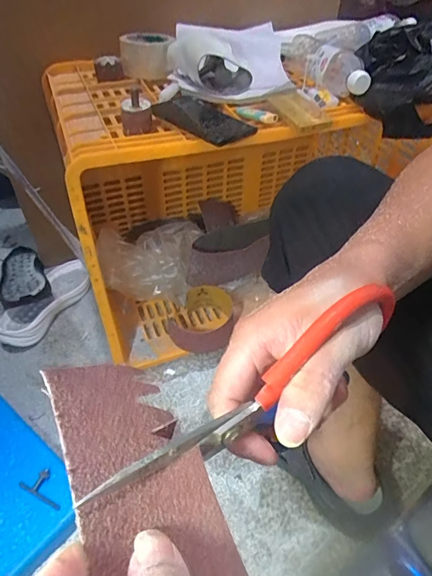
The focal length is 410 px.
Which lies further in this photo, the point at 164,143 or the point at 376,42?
the point at 376,42

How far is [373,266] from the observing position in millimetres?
249

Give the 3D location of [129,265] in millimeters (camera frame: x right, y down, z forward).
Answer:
(-173, -44, 828)

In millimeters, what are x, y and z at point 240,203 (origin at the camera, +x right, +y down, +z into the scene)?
(67, -233, 1149)

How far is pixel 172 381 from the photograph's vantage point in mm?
835

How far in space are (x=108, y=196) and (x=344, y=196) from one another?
71.0cm

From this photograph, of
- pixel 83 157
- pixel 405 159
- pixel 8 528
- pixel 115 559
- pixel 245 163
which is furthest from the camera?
pixel 245 163

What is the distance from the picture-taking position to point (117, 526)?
15.9 centimetres

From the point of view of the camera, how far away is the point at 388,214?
30.0 centimetres

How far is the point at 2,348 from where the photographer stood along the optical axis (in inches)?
34.25

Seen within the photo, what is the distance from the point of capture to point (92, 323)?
0.94m

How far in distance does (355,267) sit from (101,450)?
0.17 metres

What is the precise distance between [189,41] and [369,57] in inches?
11.35

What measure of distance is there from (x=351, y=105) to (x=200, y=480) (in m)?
0.67

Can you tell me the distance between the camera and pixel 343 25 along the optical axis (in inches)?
30.52

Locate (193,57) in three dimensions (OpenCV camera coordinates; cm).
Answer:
(-3.6, -37.0, 66.5)

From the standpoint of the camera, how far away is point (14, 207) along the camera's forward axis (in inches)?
50.91

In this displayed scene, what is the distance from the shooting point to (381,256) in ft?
0.84

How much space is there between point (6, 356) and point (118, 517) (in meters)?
0.80

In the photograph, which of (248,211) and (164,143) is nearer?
(164,143)

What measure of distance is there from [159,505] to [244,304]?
78.1cm

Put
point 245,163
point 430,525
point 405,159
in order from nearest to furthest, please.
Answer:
point 430,525
point 405,159
point 245,163

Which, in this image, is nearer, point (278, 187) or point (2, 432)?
point (2, 432)
